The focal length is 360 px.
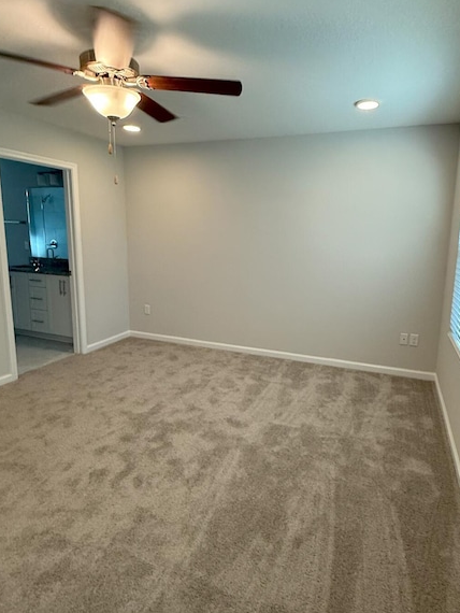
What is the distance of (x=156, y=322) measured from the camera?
4888 mm

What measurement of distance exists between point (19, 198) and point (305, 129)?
415 centimetres

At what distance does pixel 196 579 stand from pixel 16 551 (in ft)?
2.77

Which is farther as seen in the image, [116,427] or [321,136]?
[321,136]

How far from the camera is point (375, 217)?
3.44 metres

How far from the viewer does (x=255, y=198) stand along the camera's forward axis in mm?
3955

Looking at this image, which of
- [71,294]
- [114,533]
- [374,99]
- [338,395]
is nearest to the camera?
[114,533]

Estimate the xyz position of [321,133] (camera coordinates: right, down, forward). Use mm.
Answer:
(940, -1748, 3524)

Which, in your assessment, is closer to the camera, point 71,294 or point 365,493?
point 365,493

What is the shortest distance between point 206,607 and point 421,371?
9.52ft

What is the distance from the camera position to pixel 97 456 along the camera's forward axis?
2.48 meters

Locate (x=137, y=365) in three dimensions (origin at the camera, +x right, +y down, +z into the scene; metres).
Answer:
(-0.98, 0.62, 4.06)

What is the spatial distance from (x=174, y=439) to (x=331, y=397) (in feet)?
4.66

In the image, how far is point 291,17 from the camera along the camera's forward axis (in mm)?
1604

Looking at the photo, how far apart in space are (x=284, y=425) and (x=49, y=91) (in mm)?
3055

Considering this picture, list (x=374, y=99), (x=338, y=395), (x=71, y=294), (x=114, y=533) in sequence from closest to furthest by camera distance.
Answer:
1. (x=114, y=533)
2. (x=374, y=99)
3. (x=338, y=395)
4. (x=71, y=294)

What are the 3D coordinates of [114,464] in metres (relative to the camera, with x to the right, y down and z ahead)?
(-0.71, 0.98, 2.40)

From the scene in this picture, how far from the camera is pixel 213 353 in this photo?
4395mm

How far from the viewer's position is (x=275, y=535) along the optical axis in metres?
1.81

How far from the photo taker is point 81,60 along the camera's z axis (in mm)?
1819

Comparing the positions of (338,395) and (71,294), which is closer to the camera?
(338,395)

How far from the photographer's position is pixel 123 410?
121 inches

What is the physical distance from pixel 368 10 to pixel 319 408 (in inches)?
104
